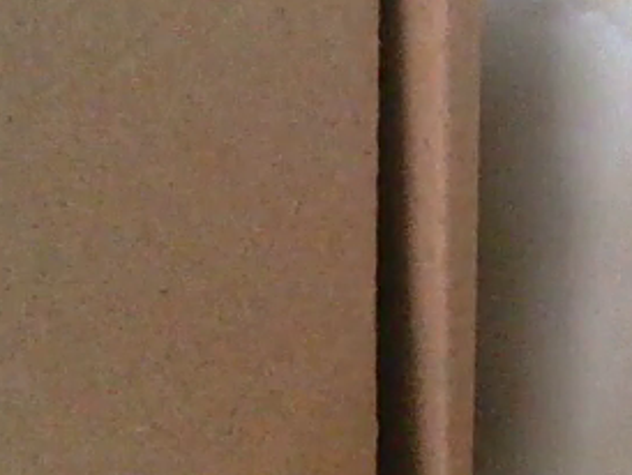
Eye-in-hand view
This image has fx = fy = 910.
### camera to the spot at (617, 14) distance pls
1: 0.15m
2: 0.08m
2

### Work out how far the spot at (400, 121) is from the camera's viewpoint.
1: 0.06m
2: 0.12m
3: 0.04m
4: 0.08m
4

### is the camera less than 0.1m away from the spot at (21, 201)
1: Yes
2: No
1

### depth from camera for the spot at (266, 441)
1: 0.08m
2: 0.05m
1

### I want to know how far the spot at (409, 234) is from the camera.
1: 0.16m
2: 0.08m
2

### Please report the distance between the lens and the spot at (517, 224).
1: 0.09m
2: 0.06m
1

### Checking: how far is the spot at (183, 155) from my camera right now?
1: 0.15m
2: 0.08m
2

